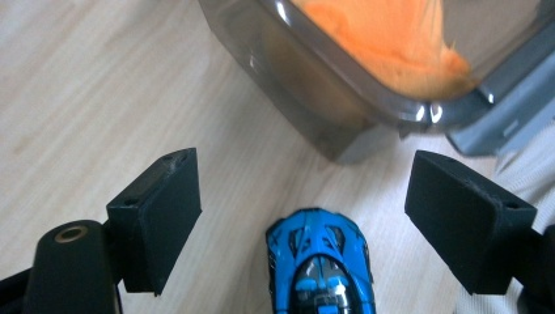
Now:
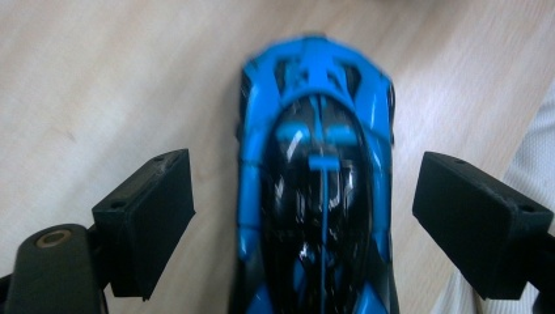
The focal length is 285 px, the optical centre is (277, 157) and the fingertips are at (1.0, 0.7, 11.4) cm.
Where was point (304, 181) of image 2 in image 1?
out of view
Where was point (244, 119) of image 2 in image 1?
[273, 278]
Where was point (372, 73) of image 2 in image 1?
[351, 234]
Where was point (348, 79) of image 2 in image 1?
[337, 236]
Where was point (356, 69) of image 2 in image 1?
[341, 231]
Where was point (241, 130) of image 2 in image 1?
[272, 287]
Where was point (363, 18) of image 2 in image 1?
[342, 181]
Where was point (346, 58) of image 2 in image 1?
[333, 223]
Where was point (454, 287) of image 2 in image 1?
out of view
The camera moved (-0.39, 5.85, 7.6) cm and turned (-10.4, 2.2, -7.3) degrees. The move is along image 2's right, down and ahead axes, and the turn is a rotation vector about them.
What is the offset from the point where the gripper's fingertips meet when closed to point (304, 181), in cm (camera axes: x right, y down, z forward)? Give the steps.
Match in image 1: out of view, so can't triangulate
Estimated depth ≈ 10.8 cm
Right of the camera = (x - centre x) * depth / focal length = (304 - 277) * 10.8 / 285 = 1.0 cm
Down from the camera = (y - centre y) * depth / focal length = (181 - 157) * 10.8 / 285 = 0.9 cm
From the fingertips = (right, down, depth) - fingertips = (1.0, 0.9, 10.8) - (1.0, 0.7, 11.4) = (0.0, 0.2, -0.6) cm
If I closed now, would that point be between the fingertips? yes
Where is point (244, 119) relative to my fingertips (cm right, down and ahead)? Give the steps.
Match in image 1: (273, 278)
Lens distortion: small
Corrected for the turn = (273, 278) rotated by (10.4, -2.2, 7.3) degrees = (251, 219)
Parallax in y = 219 - 119 = 100 px
Pixels from centre = 219 - 157 = 62 px
Depth = (focal length * move down - pixels from centre * move ahead) / parallax = (285 * 5.85 - 62 * 7.6) / 100 = (1667.25 - 471.2) / 100 = 1196.05 / 100 = 12.0 cm
Right of the camera = (x - centre x) * depth / focal length = (244 - 277) * 12.0 / 285 = -1.4 cm
Down from the camera = (y - centre y) * depth / focal length = (119 - 157) * 12.0 / 285 = -1.6 cm
From the fingertips = (right, down, depth) - fingertips = (-1.4, -1.6, 12.0) - (1.0, 0.7, 11.4) = (-2.4, -2.3, 0.6) cm
If I closed now, would that point be between the fingertips? no
